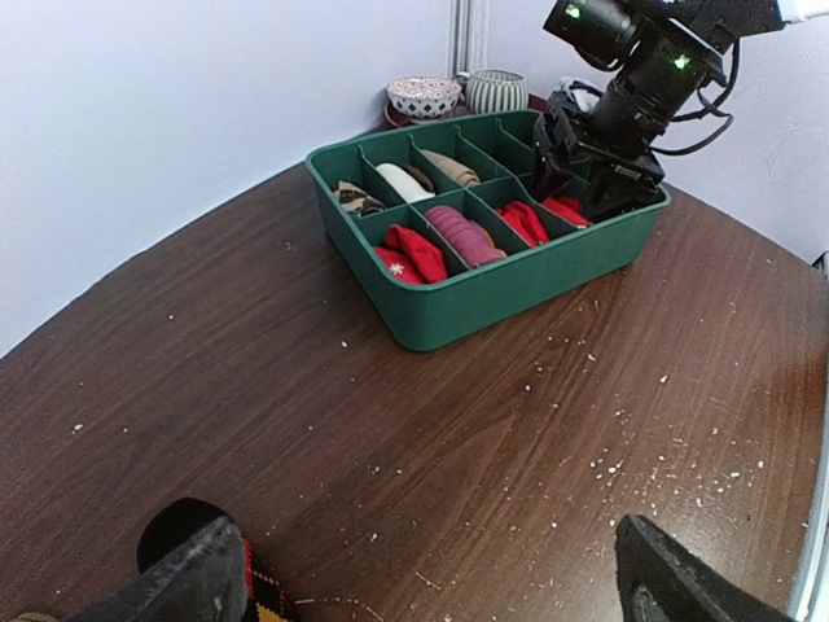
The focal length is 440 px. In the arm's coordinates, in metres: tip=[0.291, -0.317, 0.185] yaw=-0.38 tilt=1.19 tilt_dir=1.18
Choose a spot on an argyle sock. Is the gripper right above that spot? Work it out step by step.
Argyle sock: pixel (188, 515)
Where the gripper would land: (427, 612)
Error right in the picture ~ -0.148 m
Error up in the picture ~ 0.040 m
Picture right, in the arm's axes = (cos(yaw), sin(yaw)) = (cos(-0.38), sin(-0.38)) = (0.929, -0.371)
Picture up, in the arm's axes = (-sin(yaw), cos(yaw)) = (0.371, 0.929)
Move = error right * picture right + error up * picture up = -0.148 * (0.929, -0.371) + 0.040 * (0.371, 0.929) = (-0.123, 0.092) m
New position = tip + move = (0.291, -0.317) + (-0.123, 0.092) = (0.168, -0.225) m
Length of the move = sqrt((-0.123)**2 + 0.092**2) = 0.154 m
Lined up (within 0.02 m)? 0.154 >= 0.02, so no
